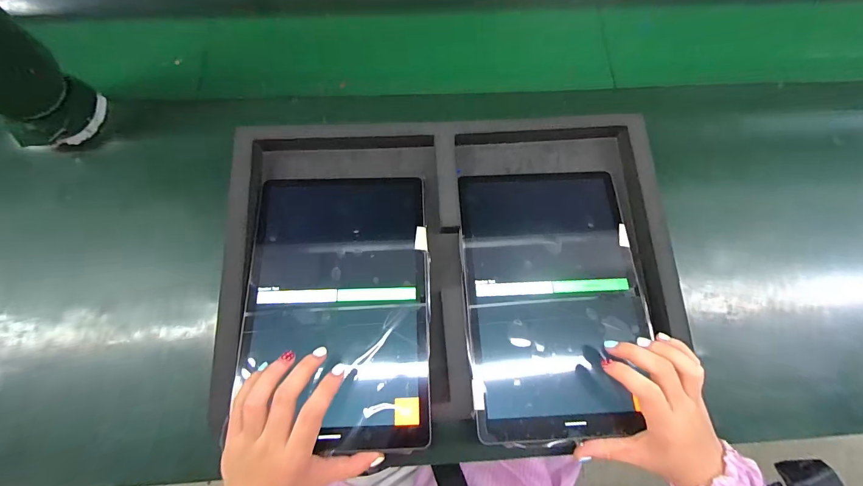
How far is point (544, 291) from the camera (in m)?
0.36
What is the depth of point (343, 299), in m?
0.35
